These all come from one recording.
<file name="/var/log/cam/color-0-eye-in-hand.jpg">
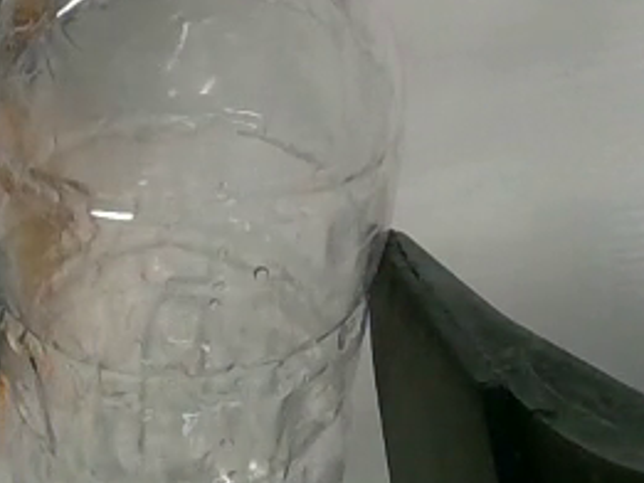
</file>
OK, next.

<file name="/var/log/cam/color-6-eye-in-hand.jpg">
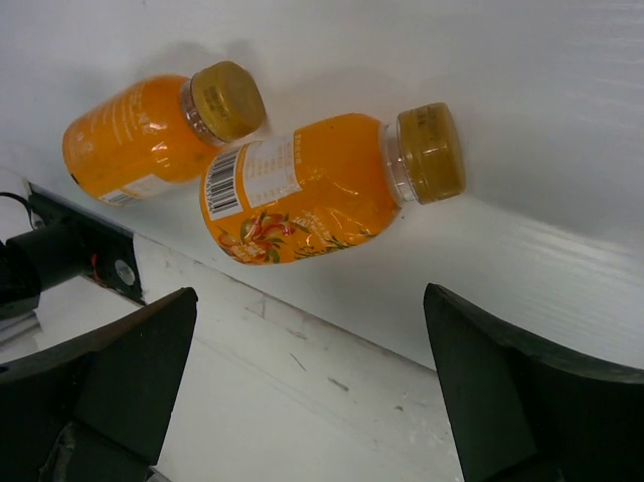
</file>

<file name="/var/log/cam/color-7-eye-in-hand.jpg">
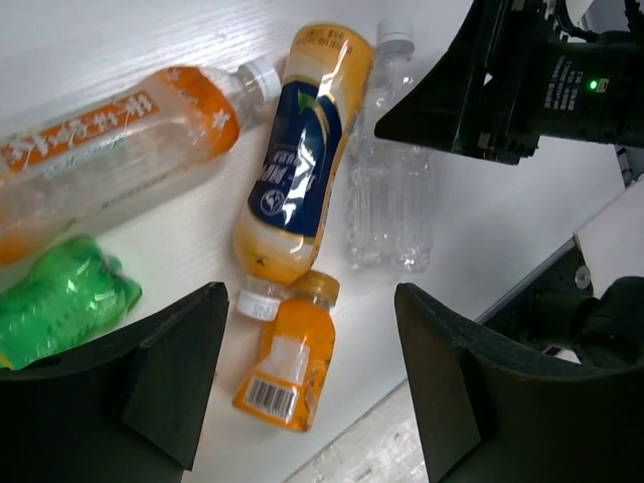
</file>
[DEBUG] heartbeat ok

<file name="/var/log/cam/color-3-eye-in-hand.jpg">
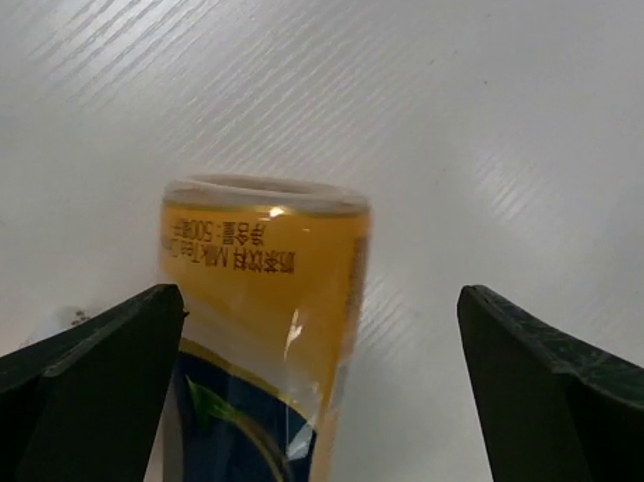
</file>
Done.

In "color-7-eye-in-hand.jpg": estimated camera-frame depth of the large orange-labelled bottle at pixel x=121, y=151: 221 mm
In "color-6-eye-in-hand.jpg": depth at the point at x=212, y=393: 426 mm
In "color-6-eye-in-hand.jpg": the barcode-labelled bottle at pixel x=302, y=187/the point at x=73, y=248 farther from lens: the point at x=73, y=248
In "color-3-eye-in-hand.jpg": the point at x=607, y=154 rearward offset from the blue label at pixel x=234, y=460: 81 mm
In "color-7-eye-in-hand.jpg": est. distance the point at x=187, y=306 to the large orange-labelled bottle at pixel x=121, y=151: 149 mm
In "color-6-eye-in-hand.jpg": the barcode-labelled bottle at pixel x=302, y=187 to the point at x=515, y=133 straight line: 93 mm
